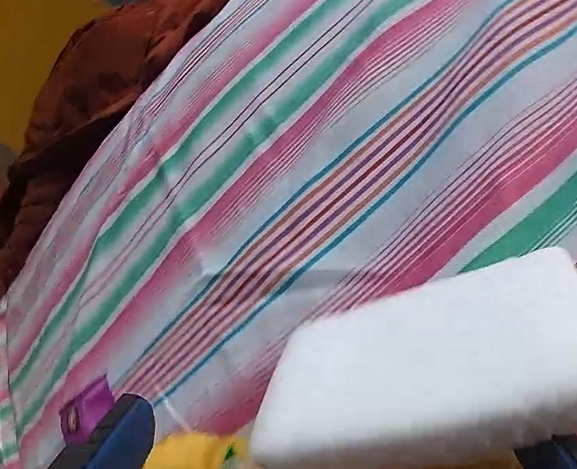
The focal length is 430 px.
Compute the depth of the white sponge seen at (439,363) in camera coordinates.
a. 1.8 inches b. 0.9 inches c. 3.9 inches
c.
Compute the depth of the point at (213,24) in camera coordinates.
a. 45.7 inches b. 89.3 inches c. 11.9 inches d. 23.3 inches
c.
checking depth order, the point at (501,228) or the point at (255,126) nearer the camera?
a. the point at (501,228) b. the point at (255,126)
a.
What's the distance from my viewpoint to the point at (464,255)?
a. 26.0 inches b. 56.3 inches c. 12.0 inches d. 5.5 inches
d.
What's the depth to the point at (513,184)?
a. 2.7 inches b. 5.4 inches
b.
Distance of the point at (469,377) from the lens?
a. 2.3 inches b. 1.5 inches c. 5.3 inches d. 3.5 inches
d.
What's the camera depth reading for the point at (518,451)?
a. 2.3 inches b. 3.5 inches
b.
